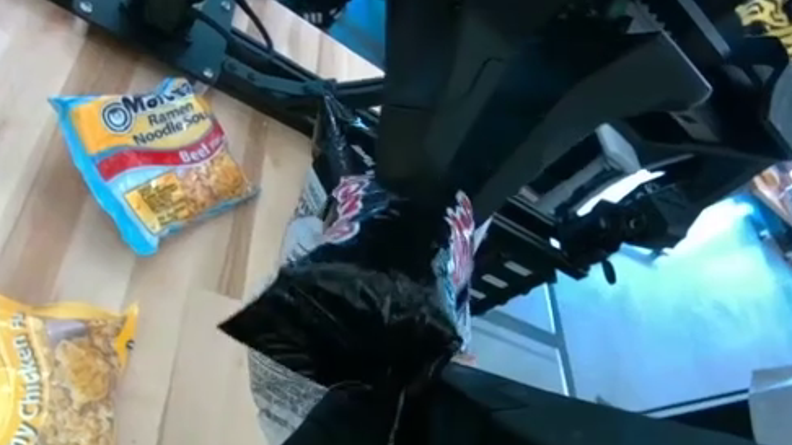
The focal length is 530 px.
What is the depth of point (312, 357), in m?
0.09
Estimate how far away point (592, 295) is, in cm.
251.8
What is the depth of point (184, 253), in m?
0.41
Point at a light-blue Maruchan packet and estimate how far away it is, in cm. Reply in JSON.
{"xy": [163, 175], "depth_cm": 37.9}
